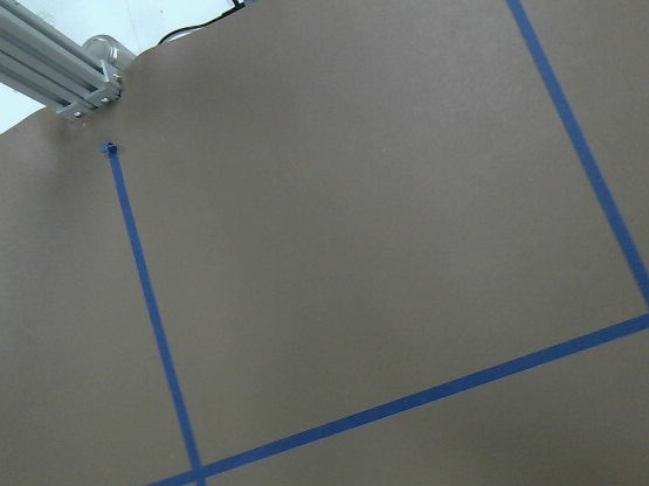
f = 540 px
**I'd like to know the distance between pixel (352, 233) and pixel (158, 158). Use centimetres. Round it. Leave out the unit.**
21

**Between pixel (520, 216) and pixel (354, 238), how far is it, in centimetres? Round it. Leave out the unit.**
14

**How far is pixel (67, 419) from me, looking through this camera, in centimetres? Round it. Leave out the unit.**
52

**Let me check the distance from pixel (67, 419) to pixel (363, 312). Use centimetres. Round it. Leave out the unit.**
31

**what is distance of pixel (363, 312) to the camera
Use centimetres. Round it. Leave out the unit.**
45

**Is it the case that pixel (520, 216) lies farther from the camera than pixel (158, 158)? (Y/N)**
N

